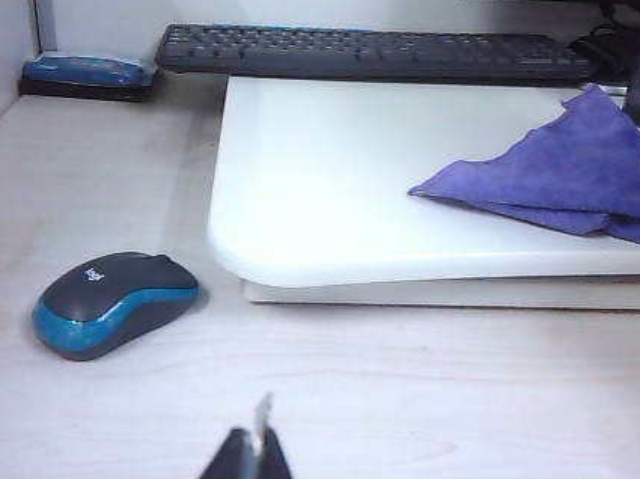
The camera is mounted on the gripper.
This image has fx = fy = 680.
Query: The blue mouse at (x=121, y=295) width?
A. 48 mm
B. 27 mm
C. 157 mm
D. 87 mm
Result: A
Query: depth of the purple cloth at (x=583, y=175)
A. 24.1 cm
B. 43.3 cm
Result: B
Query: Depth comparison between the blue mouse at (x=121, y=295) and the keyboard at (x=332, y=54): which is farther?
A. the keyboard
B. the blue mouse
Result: A
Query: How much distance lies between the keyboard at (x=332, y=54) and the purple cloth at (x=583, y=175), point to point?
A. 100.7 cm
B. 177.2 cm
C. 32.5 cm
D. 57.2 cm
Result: C
